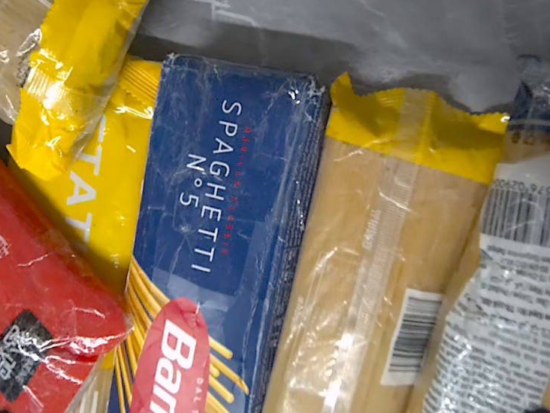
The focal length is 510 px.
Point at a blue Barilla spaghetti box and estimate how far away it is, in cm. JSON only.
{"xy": [238, 129], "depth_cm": 20.9}
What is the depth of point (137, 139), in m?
0.234
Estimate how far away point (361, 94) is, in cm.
22.9
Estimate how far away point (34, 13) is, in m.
0.208
